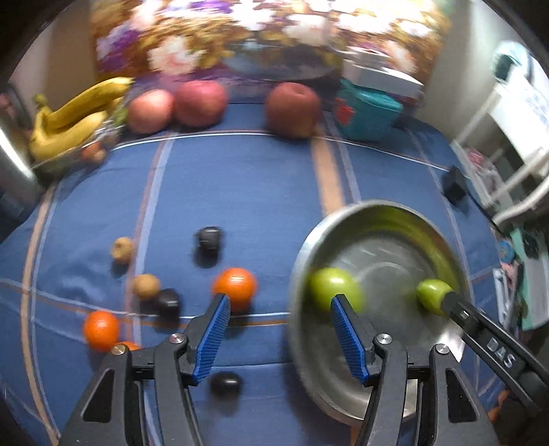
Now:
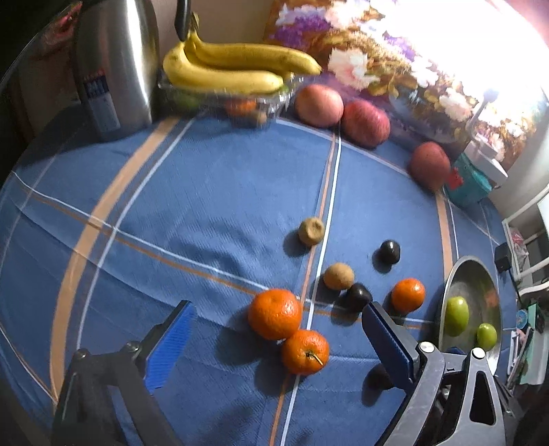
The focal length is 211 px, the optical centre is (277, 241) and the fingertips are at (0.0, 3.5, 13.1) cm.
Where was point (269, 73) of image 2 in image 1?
[93, 113]
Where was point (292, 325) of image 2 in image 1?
[104, 338]
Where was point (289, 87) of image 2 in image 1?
[114, 114]
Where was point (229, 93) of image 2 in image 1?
[70, 150]
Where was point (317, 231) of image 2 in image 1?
[118, 250]
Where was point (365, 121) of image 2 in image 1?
[187, 104]
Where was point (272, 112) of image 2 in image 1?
[104, 145]
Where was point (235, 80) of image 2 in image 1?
[70, 137]
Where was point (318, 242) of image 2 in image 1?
[128, 258]
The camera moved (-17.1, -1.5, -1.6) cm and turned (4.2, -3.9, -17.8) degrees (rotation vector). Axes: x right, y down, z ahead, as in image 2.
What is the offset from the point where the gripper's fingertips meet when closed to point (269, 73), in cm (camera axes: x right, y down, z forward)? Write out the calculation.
Match in image 1: (93, 113)
Lens distortion: too large to triangulate
Estimated depth ≈ 21.1 cm
Right of the camera ≈ -1.1 cm
Down from the camera ≈ -21.9 cm
From the fingertips = (right, down, depth) − fingertips = (-1.1, -21.9, 21.1) − (0.0, 3.5, 13.1) = (-1.1, -25.4, 8.0) cm
Would the fingertips close on that exact spot? no
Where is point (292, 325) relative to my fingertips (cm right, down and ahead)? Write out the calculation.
Match in image 1: (104, 338)
Lens distortion: too large to triangulate
Estimated depth ≈ 14.1 cm
Right of the camera ≈ 1.0 cm
Down from the camera ≈ 6.0 cm
From the fingertips = (right, down, depth) − fingertips = (1.0, 6.0, 14.1) − (0.0, 3.5, 13.1) = (1.0, 2.5, 1.0) cm
Would the fingertips close on that exact spot? no
